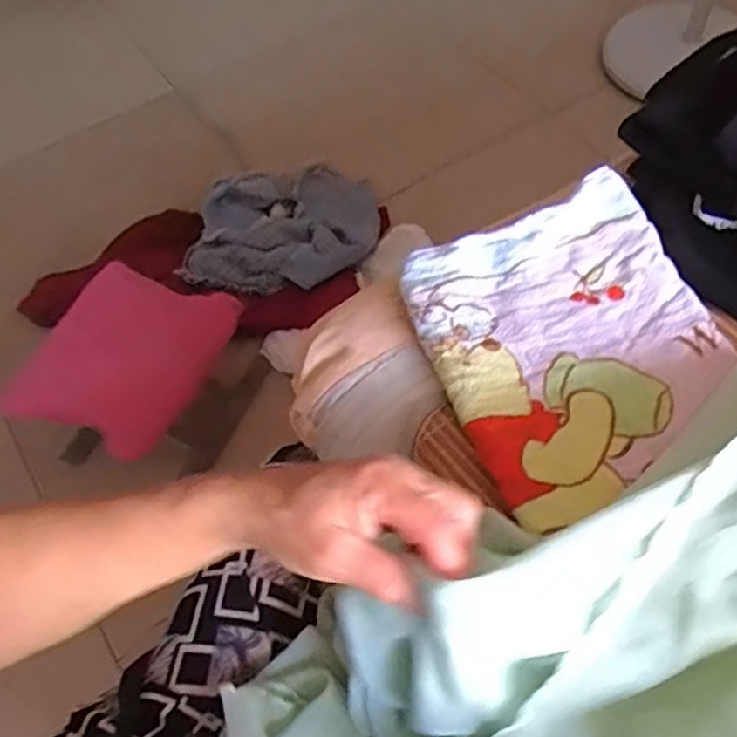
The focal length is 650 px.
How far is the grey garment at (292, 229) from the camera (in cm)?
115.0
